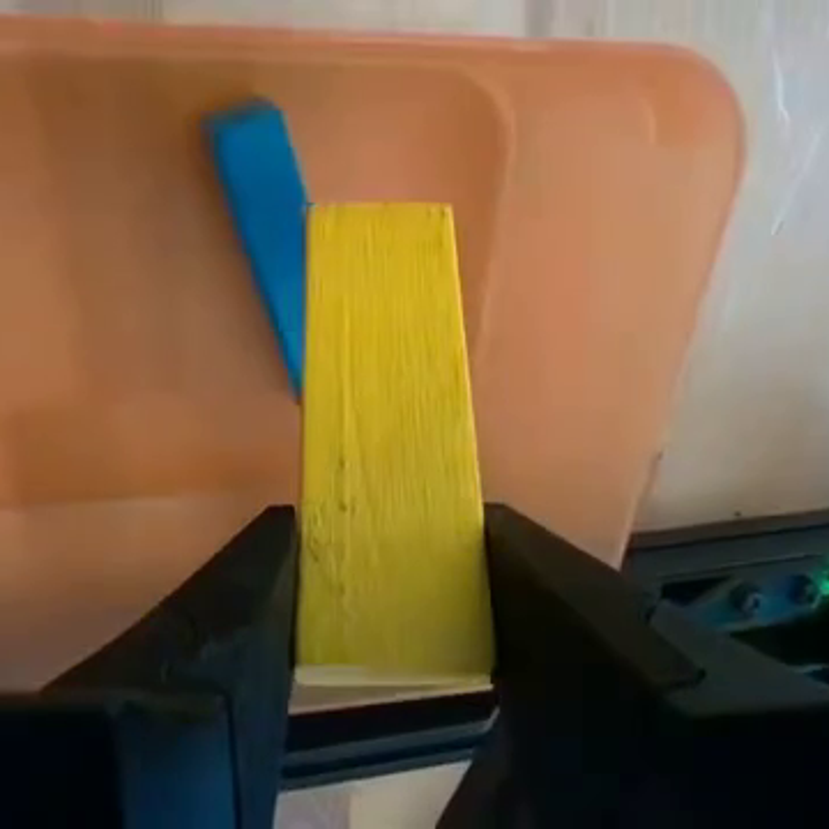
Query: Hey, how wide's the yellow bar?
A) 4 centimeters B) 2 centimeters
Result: B
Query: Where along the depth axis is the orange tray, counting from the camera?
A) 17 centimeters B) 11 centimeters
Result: A
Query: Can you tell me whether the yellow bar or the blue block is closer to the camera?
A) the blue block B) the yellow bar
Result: B
